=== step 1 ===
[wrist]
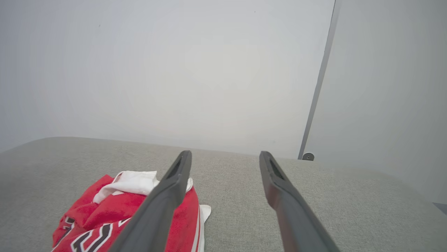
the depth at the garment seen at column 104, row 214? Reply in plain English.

Somewhere near 16.6 cm.

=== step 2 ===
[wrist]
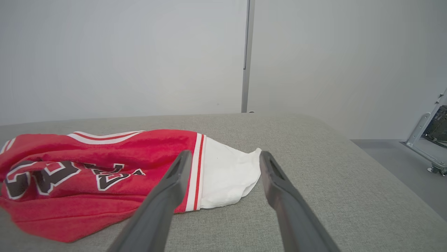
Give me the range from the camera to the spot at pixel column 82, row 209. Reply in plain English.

Roughly 18.4 cm.

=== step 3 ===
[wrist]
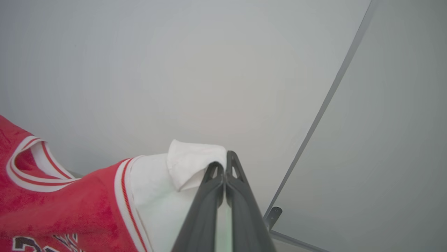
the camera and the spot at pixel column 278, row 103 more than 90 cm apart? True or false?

False.

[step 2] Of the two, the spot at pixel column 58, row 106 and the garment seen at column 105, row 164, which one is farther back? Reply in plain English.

The spot at pixel column 58, row 106 is more distant.

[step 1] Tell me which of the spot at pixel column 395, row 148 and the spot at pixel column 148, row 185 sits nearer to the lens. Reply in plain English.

The spot at pixel column 148, row 185 is in front.

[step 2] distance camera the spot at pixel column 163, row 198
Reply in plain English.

7.2 cm.

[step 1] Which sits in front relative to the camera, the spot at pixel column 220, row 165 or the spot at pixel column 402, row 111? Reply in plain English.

Should be the spot at pixel column 220, row 165.

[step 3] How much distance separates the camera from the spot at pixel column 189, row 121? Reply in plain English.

52.9 cm, roughly.

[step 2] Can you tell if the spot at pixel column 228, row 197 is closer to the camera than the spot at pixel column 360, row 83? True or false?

True.

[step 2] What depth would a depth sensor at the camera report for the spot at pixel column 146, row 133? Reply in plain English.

Roughly 26.7 cm from the viewpoint.

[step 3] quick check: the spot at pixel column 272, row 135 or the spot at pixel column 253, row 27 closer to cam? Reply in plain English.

the spot at pixel column 253, row 27

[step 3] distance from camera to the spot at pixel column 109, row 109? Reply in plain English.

Approximately 54.6 cm.

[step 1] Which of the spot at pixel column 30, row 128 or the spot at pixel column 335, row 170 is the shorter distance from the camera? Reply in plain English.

The nearer one is the spot at pixel column 335, row 170.

